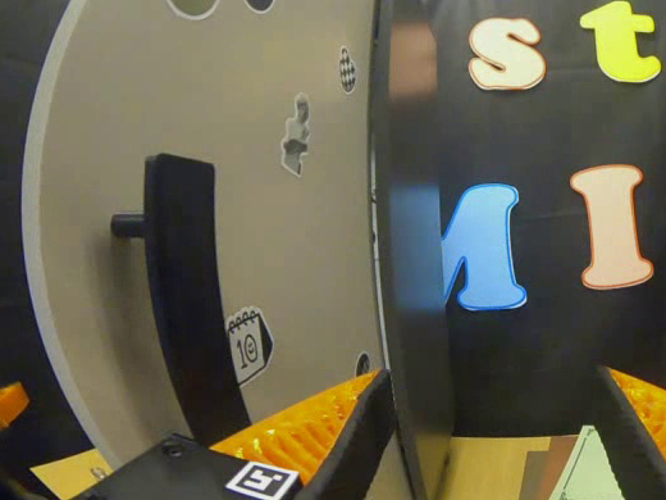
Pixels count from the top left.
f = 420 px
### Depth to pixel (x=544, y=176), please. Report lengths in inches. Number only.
30.1

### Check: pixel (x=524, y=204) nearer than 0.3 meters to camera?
No.

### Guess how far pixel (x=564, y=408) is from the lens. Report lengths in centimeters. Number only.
75.1

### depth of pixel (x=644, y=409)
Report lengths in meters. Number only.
0.091

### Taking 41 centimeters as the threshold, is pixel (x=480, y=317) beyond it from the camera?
Yes.

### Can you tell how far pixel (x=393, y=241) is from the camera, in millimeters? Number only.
414

